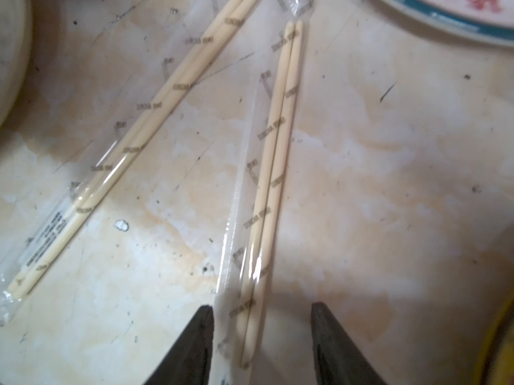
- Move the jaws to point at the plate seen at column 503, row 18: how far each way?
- Right by 88 millimeters / up by 106 millimeters.
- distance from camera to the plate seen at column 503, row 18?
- 82 millimeters.
